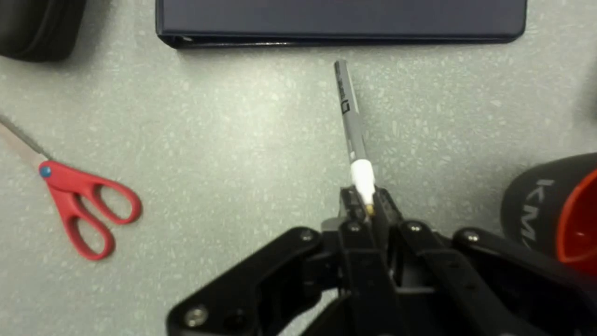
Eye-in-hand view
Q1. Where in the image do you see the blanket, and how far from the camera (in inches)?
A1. Not in the image.

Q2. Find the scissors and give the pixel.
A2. [65, 182]

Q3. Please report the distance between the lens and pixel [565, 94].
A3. Around 9.4 inches.

